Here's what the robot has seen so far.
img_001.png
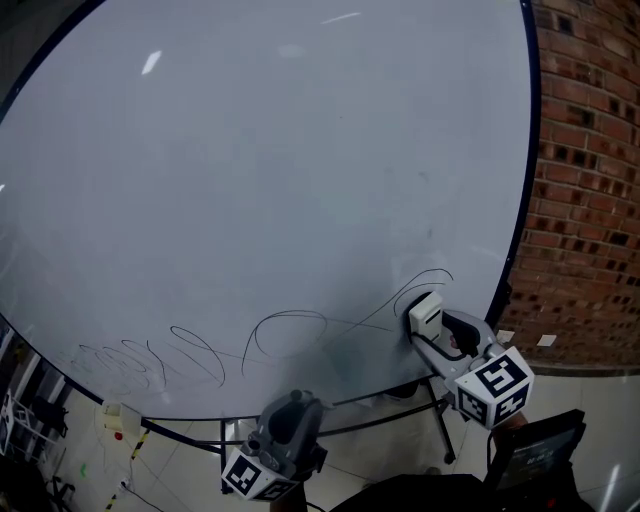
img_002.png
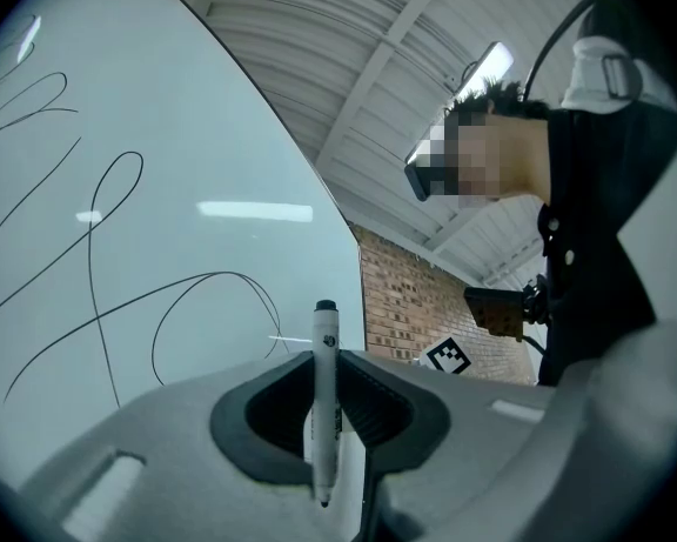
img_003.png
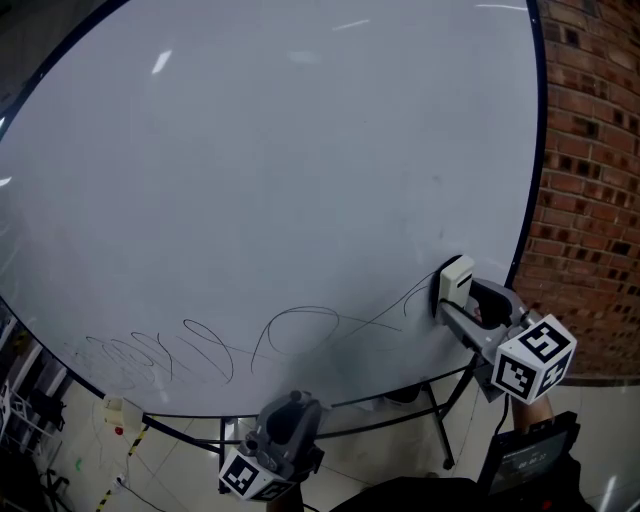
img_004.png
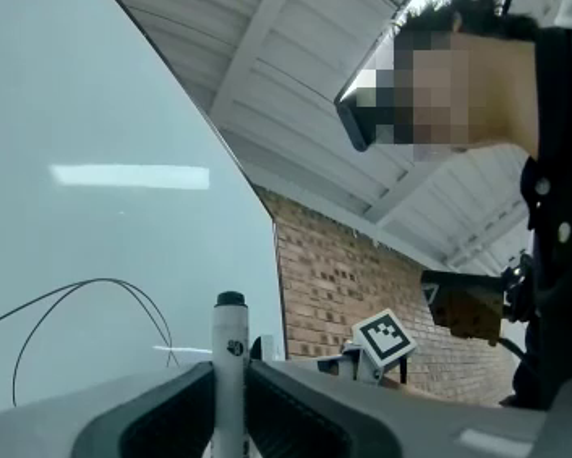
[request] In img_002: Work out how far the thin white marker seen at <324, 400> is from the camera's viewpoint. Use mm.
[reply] About 99 mm
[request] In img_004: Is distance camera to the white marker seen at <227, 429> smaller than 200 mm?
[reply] Yes
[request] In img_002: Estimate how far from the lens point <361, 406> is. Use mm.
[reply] About 82 mm
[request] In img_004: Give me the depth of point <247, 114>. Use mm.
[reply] About 1641 mm
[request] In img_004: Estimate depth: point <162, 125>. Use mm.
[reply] About 313 mm
